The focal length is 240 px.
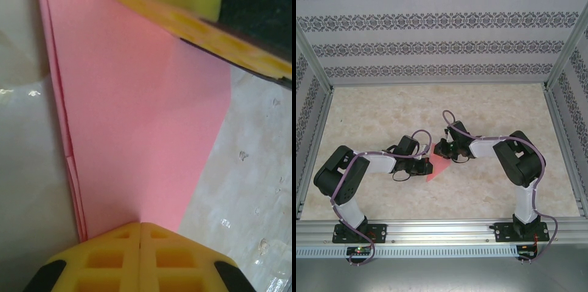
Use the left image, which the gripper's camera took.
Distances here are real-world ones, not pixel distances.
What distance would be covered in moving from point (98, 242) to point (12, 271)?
0.080 ft

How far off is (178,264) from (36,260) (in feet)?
0.138

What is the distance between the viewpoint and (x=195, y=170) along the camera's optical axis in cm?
11.5

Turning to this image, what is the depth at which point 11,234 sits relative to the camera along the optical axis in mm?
62

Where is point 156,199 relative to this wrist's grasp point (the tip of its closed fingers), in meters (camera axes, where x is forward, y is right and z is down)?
(0.005, 0.006, -0.013)

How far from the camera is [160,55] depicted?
0.087m

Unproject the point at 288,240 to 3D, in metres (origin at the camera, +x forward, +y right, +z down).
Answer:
(0.247, 0.146, 0.097)

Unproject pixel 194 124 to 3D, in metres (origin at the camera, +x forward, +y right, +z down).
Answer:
(0.108, 0.021, -0.009)

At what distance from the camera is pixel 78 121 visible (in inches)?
2.73

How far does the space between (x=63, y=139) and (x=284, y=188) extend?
207mm

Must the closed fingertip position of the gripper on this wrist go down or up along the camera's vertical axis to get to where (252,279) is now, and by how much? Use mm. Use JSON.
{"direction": "down", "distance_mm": 73}

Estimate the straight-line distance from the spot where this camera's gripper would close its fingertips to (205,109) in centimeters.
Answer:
6.2

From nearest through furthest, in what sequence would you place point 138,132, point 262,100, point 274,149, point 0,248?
point 0,248 < point 138,132 < point 262,100 < point 274,149

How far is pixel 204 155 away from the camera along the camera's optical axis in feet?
0.389

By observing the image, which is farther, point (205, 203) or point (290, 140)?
point (290, 140)

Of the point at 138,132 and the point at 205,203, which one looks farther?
the point at 205,203

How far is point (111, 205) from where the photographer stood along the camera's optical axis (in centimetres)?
8.3

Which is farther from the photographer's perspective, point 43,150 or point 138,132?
point 138,132

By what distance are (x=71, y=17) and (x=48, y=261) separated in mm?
65

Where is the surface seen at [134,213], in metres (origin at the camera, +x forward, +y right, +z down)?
(0.091, -0.004, 0.026)

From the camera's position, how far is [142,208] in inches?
3.67

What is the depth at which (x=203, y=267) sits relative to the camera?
0.061m

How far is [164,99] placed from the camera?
92mm

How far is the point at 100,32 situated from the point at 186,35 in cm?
2.6

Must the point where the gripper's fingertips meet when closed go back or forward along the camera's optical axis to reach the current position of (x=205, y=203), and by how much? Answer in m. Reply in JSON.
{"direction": "forward", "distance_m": 0.033}

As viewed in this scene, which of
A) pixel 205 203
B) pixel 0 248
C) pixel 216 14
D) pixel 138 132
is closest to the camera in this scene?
pixel 216 14

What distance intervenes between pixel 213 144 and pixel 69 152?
0.254 ft
